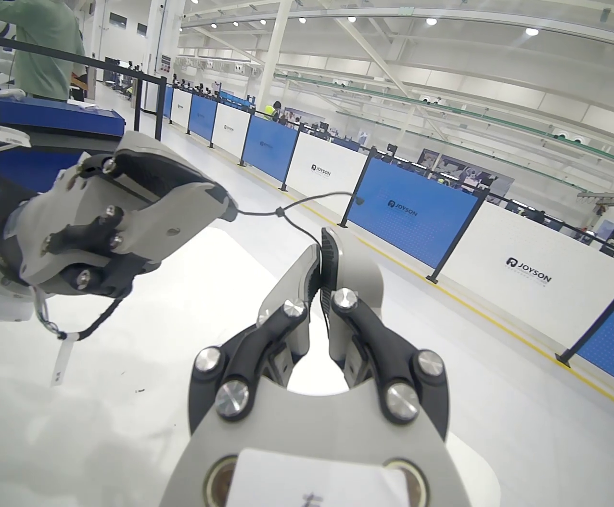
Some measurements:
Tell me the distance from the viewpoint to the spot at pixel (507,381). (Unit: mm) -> about 1685 mm
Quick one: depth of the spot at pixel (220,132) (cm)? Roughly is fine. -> about 532 cm
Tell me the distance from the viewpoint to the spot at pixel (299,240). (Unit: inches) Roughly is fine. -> about 112 in
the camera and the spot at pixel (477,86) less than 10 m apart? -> yes
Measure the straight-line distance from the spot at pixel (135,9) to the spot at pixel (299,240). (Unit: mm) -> about 6577 mm
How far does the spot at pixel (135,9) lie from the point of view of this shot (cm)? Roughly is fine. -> about 436 cm
